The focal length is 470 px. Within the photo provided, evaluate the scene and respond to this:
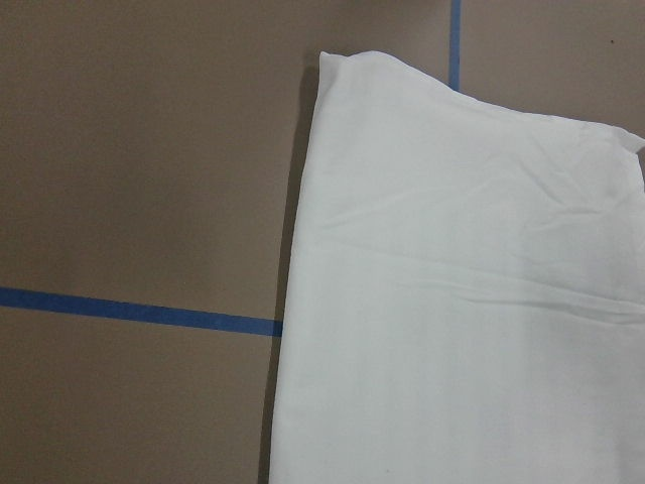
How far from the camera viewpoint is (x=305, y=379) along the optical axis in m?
0.290

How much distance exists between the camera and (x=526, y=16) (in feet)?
1.424

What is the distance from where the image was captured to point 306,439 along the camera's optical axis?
0.929ft

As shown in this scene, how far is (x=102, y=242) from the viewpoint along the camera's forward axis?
0.272 metres

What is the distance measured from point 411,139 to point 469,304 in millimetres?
130

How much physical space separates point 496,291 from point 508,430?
3.87 inches

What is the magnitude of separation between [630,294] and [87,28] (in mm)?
460

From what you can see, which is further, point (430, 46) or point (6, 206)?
point (430, 46)

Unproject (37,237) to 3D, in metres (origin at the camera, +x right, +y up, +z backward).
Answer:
(-0.160, 0.004, -0.262)

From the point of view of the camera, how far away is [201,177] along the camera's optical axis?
300 mm

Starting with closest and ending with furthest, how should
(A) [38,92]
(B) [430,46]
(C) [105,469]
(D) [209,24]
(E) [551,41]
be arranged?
(C) [105,469], (A) [38,92], (D) [209,24], (B) [430,46], (E) [551,41]

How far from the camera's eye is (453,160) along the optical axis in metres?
0.366

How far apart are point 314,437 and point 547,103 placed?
1.137 ft

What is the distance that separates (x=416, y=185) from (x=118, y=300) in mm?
218

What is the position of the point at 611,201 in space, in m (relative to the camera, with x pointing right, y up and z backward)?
(0.255, 0.039, -0.414)

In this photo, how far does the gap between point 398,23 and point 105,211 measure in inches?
10.68

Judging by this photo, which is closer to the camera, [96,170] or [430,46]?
[96,170]

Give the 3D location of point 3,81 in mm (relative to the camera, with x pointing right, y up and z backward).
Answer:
(-187, 96, -273)

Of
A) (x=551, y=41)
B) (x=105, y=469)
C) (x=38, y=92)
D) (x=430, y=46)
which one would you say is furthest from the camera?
(x=551, y=41)

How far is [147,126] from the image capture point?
29.6cm

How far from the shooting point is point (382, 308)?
319mm

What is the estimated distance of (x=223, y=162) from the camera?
0.307 metres

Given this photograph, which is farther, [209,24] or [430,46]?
[430,46]
